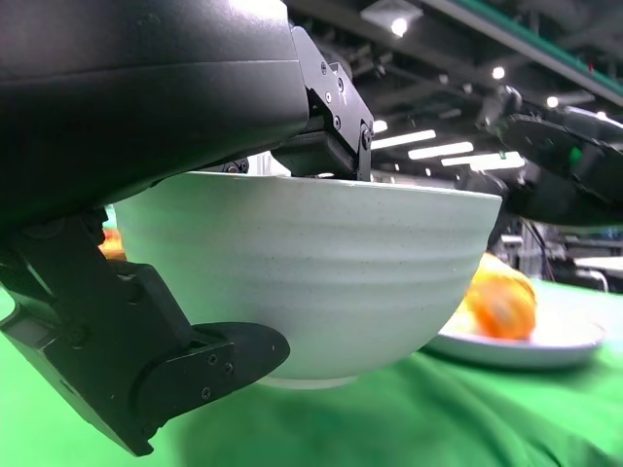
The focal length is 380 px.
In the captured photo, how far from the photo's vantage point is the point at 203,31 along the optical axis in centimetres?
6.2

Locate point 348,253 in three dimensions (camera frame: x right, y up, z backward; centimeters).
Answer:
(0.8, -0.5, -10.4)

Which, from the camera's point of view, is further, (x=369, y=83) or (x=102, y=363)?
(x=369, y=83)

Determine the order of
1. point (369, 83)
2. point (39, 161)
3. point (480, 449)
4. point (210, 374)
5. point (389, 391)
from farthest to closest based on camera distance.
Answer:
point (369, 83) → point (389, 391) → point (480, 449) → point (210, 374) → point (39, 161)

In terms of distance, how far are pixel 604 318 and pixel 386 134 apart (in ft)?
17.346

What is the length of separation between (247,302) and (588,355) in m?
0.291

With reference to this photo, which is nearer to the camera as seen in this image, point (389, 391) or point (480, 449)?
point (480, 449)

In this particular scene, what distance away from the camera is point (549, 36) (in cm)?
358.0

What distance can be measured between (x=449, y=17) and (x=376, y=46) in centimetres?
87.3

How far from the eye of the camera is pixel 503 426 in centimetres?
20.1

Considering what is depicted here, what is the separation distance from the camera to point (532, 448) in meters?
0.187

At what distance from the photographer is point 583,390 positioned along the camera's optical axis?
251mm

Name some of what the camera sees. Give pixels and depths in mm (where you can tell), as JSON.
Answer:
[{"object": "bowl", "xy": [321, 273], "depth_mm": 105}, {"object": "plate", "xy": [516, 341]}]

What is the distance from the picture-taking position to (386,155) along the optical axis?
5507 millimetres

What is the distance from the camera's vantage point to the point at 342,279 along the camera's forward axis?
0.106 metres

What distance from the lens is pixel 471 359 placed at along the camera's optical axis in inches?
11.46

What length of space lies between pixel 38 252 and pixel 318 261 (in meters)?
0.063

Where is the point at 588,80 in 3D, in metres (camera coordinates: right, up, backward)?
(2.851, 1.627, -3.961)
